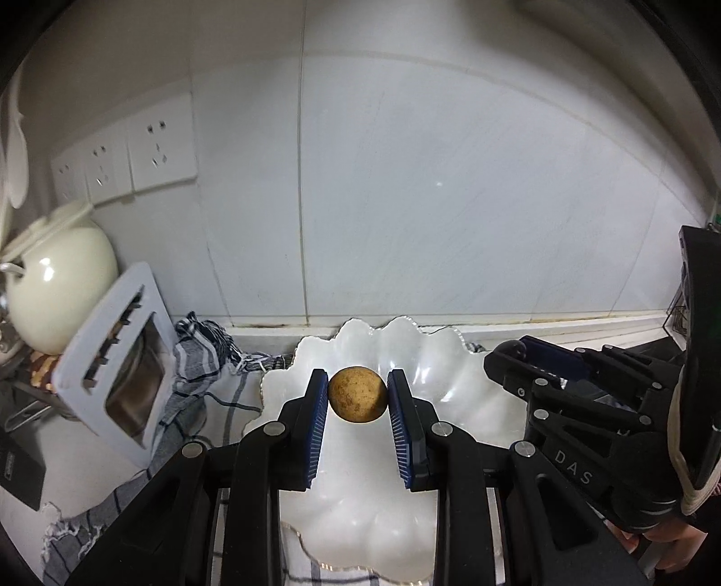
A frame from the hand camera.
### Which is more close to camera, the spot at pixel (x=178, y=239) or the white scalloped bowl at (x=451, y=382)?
Closer: the spot at pixel (x=178, y=239)

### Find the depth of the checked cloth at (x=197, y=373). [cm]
Roughly 28.4 cm from the viewpoint.

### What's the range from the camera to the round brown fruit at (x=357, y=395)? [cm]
That's 11.0 cm.

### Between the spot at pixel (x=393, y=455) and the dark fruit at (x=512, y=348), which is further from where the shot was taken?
the spot at pixel (x=393, y=455)

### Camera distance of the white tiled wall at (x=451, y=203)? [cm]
It's roughly 26.4 cm from the lens.

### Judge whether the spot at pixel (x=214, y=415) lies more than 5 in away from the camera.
Yes

